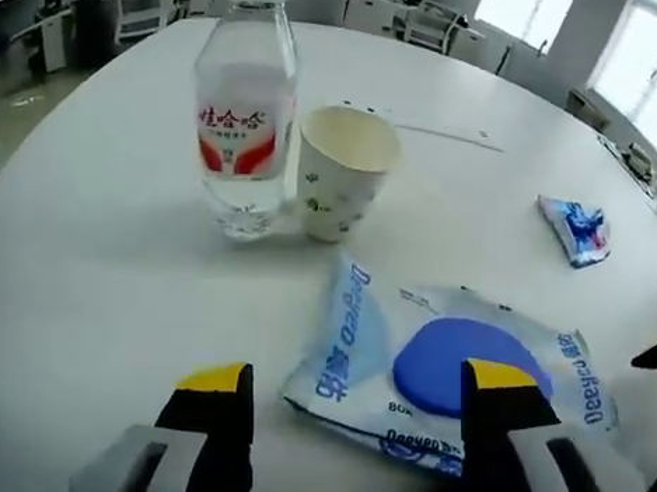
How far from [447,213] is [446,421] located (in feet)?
0.646

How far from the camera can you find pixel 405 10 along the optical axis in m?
2.273

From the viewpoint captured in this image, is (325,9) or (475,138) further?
(325,9)

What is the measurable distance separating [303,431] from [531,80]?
162.6 cm

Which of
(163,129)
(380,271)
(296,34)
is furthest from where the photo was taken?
(296,34)

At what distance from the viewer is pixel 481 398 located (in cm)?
7.5

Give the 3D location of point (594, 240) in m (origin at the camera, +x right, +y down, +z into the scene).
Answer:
(0.380, -0.004, 0.298)

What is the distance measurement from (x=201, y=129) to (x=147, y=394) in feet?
0.489

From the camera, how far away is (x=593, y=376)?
131mm

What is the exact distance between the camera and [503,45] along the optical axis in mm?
2553

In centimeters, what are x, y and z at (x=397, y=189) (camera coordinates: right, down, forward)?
(6.5, -5.4, 27.4)

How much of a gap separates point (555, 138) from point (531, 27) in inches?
124.55

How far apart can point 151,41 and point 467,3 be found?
4.819 m

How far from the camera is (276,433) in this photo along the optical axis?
13.5cm

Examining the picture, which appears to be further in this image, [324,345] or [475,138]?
[475,138]

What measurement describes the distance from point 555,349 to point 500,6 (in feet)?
14.520

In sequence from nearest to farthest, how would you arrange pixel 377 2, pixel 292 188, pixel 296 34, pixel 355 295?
pixel 355 295 < pixel 292 188 < pixel 296 34 < pixel 377 2

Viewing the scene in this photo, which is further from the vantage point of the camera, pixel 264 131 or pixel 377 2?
pixel 377 2

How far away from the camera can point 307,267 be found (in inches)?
8.07

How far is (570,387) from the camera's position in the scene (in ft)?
0.437

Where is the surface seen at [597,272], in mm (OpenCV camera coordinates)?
(349, 40, 267)

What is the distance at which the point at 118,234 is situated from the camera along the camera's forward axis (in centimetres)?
18.8

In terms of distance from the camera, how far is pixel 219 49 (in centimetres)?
10.6
